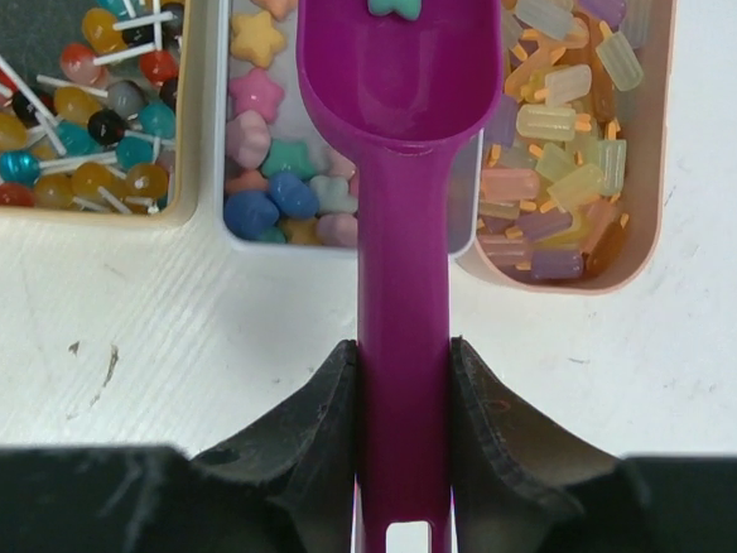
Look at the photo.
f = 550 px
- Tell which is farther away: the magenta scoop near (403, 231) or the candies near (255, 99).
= candies
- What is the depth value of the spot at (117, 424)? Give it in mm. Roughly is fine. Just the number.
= 239
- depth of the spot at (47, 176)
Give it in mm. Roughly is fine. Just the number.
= 219
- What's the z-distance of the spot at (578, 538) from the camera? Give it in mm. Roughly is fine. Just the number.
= 43
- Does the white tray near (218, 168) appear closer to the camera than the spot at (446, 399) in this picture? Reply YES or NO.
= NO
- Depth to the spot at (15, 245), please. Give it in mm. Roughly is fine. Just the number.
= 229
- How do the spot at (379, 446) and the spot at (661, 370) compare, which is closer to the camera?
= spot at (379, 446)
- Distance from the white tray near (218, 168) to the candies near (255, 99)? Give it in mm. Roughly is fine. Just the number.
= 57
